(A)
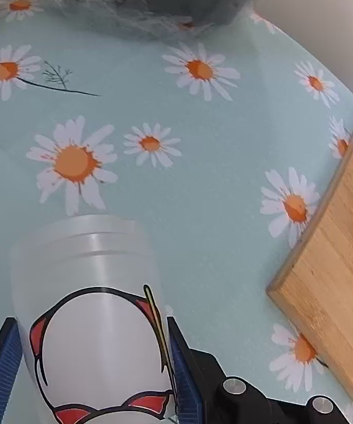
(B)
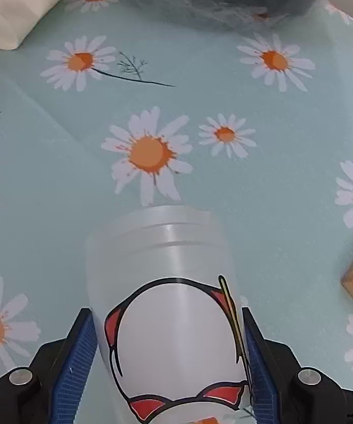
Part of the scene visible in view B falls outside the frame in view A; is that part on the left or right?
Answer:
left
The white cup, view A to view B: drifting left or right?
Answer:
right
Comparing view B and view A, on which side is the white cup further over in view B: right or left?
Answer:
right
